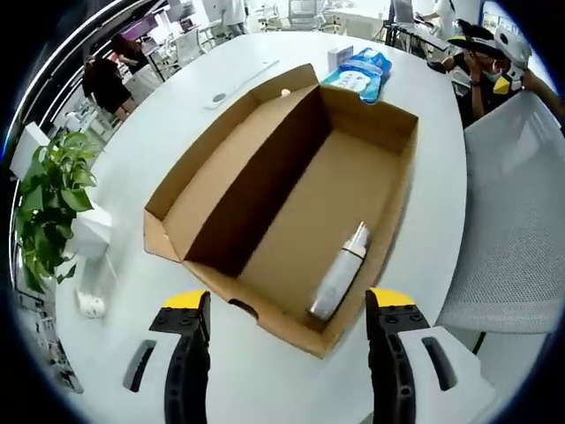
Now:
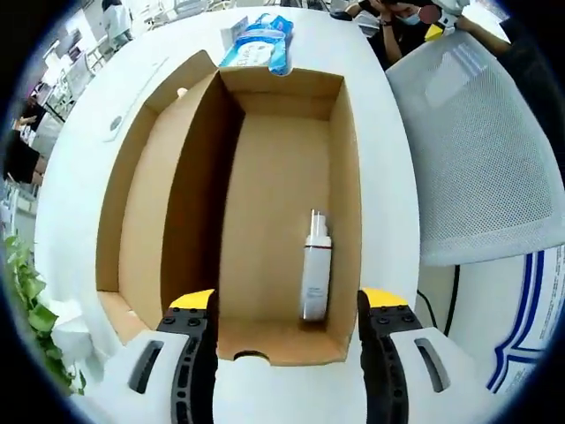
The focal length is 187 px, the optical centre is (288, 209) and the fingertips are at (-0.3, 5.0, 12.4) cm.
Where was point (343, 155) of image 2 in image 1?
[399, 184]
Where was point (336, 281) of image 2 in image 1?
[354, 287]
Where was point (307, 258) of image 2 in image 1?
[339, 259]
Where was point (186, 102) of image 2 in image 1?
[285, 102]
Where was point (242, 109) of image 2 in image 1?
[330, 123]
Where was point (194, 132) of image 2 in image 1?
[284, 127]
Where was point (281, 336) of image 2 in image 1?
[278, 312]
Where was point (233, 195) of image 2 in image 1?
[298, 189]
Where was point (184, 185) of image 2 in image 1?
[259, 164]
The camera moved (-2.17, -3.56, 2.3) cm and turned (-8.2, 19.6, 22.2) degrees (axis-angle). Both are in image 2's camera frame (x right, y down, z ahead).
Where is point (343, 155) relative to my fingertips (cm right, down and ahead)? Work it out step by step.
Match in image 1: (399, 184)
Lens distortion: too large to triangulate
Depth ≈ 18.3 cm
Right of the camera ≈ 5.7 cm
Down from the camera ≈ -5.6 cm
From the fingertips = (right, down, depth) − fingertips = (5.7, -5.6, 18.3) − (-0.3, 5.0, 12.4) = (6.0, -10.6, 5.9) cm
Between the fingers? no
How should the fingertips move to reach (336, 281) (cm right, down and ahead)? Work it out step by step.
Match in image 1: (354, 287)
Lens distortion: noticeable, but triangulation still works here
Without the rotation = (354, 287) rotated by (8.2, -19.6, -22.2) degrees = (304, 238)
Shift in y = 238 − 281 = -43 px
Pixels from centre = 238 − 209 = 29 px
Depth = (focal length × move down − pixels from centre × move ahead) ÷ shift = (187 × (-3.56) − 29 × 2.3) ÷ (-43) = (-665.72 − 66.7) ÷ (-43) = -732.42 ÷ (-43) = 17.0 cm
Right of the camera ≈ 4.7 cm
Down from the camera ≈ 7.1 cm
From the fingertips = (right, down, depth) − fingertips = (4.7, 7.1, 17.0) − (-0.3, 5.0, 12.4) = (5.0, 2.1, 4.6) cm
Between the fingers? no
